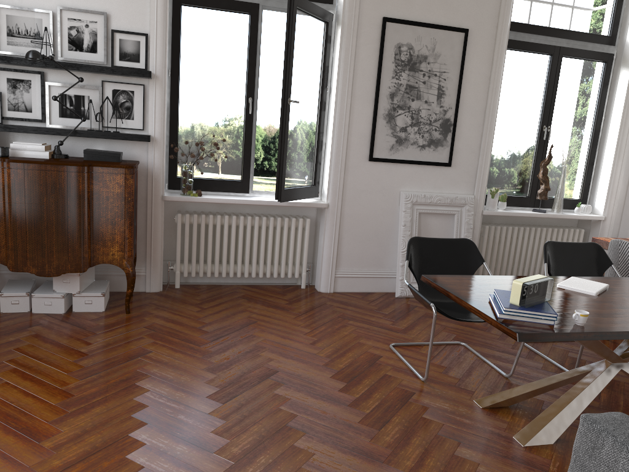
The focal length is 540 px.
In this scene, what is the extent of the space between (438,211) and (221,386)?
10.3ft

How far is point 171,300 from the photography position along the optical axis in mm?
4875

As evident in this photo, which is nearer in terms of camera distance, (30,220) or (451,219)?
(30,220)

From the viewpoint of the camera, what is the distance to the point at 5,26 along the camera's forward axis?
4294 mm

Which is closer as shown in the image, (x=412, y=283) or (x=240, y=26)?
(x=240, y=26)

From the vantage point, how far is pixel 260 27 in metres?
5.08

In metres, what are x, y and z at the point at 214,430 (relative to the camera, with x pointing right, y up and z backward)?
(-0.53, -0.96, -2.86)

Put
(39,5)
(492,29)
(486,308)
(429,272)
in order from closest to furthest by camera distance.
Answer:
(486,308), (429,272), (39,5), (492,29)

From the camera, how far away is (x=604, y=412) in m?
3.42

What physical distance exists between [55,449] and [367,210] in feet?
11.8

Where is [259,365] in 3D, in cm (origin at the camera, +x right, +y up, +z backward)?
(-37, -80, -368)

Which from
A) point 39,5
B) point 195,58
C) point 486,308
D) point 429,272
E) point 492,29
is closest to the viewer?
point 486,308

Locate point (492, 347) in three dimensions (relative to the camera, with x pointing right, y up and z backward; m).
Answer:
(1.43, -0.80, -4.36)

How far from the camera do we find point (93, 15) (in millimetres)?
4428

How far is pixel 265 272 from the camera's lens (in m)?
5.50

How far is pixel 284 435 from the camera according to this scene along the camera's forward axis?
2.87 meters

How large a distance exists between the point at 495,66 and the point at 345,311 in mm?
2855

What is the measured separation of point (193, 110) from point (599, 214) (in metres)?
4.61

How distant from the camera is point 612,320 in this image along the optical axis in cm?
279

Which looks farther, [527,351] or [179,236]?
[179,236]

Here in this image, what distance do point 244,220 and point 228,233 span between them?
30 cm

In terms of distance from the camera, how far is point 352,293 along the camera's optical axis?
5.54m

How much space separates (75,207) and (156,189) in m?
0.89
